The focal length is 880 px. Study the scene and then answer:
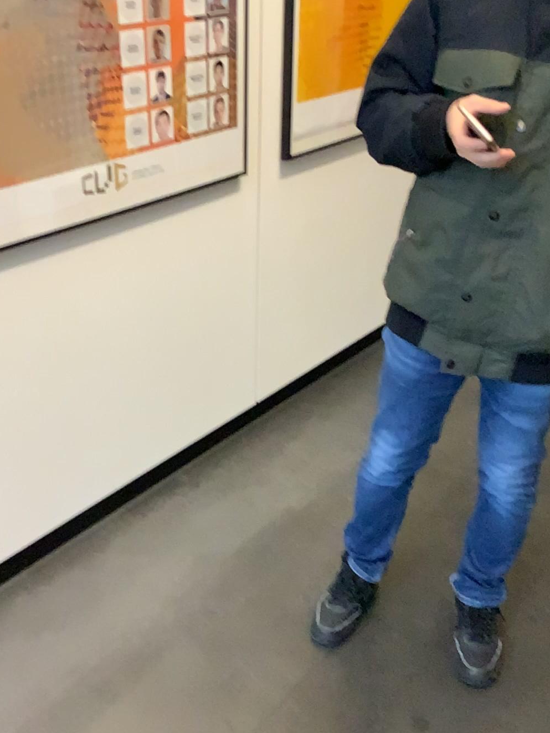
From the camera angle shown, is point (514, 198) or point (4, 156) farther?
point (4, 156)

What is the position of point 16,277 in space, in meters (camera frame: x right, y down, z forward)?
(-0.56, -0.19, 1.93)

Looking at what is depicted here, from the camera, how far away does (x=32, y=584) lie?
2170 millimetres

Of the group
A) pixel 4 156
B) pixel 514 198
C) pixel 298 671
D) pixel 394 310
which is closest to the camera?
pixel 514 198

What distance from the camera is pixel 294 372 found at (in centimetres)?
301

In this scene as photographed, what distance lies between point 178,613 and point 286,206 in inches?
49.6

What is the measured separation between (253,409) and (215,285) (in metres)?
0.55

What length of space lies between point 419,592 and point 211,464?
2.59ft

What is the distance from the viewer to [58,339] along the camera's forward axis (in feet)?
6.83

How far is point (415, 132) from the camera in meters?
1.47

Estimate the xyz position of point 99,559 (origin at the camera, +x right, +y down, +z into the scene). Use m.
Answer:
(-0.46, 0.50, 2.28)

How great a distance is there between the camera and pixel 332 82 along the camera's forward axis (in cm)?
268

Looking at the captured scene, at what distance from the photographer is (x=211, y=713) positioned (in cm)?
183

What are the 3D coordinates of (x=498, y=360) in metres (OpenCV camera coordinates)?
(0.39, -0.01, 1.56)

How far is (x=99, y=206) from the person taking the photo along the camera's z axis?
2.04 metres

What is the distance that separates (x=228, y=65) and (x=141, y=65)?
1.07 feet

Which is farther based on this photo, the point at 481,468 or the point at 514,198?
the point at 481,468

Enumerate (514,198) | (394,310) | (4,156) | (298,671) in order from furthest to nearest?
(298,671), (4,156), (394,310), (514,198)

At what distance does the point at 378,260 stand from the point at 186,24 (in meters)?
1.33

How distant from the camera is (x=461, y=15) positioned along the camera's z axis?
147 centimetres

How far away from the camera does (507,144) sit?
141cm

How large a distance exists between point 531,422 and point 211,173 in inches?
43.2
